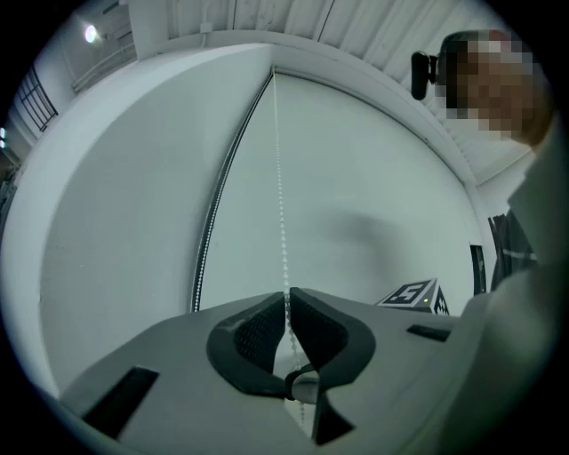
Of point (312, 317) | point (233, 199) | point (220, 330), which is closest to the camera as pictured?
point (220, 330)

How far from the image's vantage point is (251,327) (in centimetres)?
6.1

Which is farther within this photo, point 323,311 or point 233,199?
point 233,199

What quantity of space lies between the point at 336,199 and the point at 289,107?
429mm

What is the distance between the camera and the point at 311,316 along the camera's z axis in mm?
74

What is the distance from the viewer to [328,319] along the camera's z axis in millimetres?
62

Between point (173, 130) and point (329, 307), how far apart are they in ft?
0.78

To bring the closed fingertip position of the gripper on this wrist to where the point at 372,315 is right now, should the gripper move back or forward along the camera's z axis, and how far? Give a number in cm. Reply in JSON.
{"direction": "back", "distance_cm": 5.3}

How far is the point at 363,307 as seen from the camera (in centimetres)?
6.6

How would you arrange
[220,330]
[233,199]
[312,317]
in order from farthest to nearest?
[233,199], [312,317], [220,330]

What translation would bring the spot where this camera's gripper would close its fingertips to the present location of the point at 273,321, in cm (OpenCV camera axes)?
(-1.6, 1.2, -2.9)

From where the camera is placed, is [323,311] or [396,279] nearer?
[323,311]

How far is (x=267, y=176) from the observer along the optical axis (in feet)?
0.96

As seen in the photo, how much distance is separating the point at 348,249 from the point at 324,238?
0.205 ft

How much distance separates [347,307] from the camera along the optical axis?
6.8 cm

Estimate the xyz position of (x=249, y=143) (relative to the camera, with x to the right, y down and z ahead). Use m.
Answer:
(-0.094, -0.220, 0.317)

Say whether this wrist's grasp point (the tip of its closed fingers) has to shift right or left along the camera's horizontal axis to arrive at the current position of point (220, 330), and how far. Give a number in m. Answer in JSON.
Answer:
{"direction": "left", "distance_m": 0.038}

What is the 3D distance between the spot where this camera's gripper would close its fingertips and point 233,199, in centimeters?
21.5

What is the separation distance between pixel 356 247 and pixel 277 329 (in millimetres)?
250

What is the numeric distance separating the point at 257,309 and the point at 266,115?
53.1 centimetres

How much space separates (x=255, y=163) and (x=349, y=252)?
293 mm

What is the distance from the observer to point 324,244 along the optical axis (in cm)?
26.2

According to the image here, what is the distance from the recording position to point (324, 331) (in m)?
0.06

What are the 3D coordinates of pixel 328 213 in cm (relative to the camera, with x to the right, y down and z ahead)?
(9.7, -2.8, 28.8)

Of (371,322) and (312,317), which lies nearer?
(371,322)

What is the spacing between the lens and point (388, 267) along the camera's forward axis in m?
0.27

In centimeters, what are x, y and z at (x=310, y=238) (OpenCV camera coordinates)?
(5.1, 2.5, 26.1)
